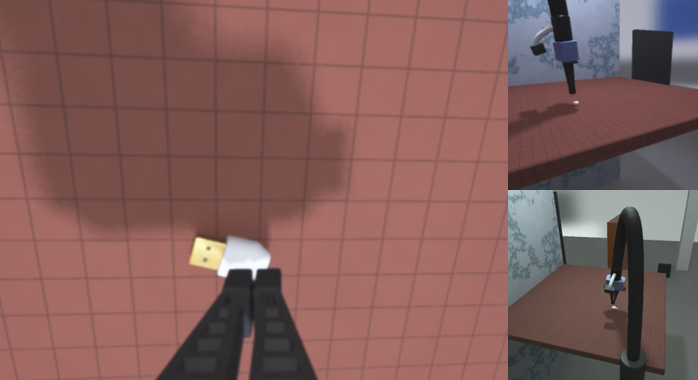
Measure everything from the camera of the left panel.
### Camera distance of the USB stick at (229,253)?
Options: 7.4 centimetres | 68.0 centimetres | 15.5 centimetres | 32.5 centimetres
15.5 centimetres

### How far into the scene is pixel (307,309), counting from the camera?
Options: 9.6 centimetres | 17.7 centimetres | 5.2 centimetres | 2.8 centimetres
17.7 centimetres

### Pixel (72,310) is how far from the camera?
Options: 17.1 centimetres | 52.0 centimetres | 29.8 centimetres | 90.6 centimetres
17.1 centimetres

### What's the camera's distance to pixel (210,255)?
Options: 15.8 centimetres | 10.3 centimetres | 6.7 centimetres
15.8 centimetres

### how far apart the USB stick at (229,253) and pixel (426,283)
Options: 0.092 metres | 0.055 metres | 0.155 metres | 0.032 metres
0.092 metres

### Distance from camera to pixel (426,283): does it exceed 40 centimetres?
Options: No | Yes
No

